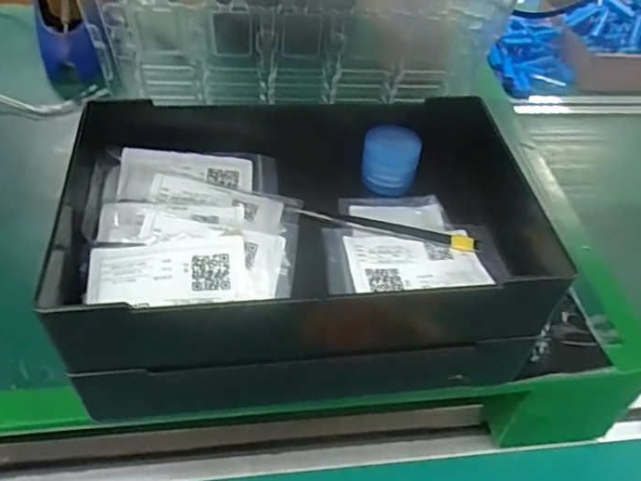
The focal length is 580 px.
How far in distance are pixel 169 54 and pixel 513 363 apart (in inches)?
11.33

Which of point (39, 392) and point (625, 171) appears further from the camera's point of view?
point (625, 171)

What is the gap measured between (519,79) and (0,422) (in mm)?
722

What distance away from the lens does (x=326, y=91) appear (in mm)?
417

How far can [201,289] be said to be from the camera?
30.9cm

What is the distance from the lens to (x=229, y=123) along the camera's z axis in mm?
440

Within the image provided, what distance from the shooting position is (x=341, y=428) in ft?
1.463

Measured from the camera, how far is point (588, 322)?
0.400 m

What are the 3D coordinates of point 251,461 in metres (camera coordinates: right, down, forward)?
(-0.051, 0.163, 0.432)

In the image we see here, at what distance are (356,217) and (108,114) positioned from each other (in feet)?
0.548

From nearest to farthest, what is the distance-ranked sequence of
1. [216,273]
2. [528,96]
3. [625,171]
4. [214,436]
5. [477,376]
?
1. [216,273]
2. [477,376]
3. [214,436]
4. [625,171]
5. [528,96]

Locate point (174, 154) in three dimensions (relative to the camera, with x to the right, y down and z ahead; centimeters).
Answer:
(-9.3, -5.5, 37.6)

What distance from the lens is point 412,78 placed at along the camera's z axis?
16.23 inches

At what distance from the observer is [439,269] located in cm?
34.4

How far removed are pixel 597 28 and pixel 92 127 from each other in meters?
0.739

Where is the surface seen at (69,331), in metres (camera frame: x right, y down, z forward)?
(-0.117, 0.042, 0.275)

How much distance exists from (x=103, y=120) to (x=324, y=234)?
0.152m

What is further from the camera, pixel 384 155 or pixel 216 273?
pixel 384 155

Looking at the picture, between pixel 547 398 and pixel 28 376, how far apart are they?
329 mm

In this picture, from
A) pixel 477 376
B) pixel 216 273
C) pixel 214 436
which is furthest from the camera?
pixel 214 436

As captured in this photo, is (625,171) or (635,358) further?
(625,171)

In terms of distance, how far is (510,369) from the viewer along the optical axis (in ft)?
1.141

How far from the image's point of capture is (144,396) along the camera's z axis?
322mm
